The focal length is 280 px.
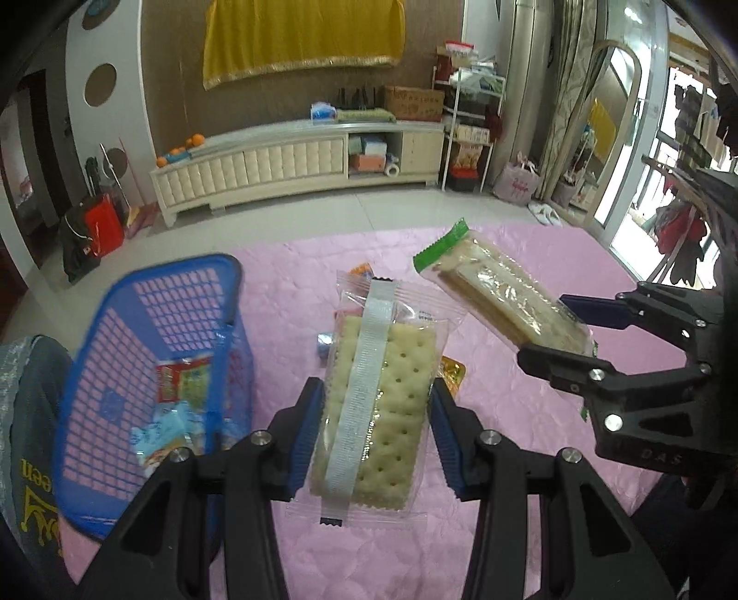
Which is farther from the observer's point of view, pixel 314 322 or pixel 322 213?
pixel 322 213

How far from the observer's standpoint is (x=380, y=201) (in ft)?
4.801

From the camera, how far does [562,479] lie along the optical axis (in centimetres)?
5.2

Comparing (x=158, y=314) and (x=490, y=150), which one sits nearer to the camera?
(x=158, y=314)

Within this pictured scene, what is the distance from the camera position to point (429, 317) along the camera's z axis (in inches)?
4.81

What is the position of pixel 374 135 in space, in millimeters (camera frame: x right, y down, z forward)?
(7, -985, 1384)

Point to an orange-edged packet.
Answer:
(362, 270)

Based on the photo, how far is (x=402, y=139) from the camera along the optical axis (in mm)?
1369

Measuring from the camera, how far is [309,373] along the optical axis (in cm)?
30.1

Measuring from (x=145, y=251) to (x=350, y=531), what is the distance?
5.426ft

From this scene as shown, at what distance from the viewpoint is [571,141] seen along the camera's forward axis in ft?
4.432

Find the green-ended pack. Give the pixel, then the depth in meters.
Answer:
[498, 295], 0.139 meters

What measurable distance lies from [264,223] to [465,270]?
53.42 inches

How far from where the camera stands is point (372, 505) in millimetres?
90

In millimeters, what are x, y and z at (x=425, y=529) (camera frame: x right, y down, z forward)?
(47, 196, 194)

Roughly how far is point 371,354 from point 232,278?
170 mm

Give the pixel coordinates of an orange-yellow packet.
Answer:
(452,376)

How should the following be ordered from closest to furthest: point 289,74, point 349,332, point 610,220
1. point 349,332
2. point 289,74
3. point 610,220

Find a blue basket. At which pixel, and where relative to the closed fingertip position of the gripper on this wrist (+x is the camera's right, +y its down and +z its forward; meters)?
[152, 332], offset (-0.263, -0.009, 0.131)

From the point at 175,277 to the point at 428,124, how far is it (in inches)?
62.32

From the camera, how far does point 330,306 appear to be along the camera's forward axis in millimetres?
370

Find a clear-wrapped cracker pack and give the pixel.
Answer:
[383,401]
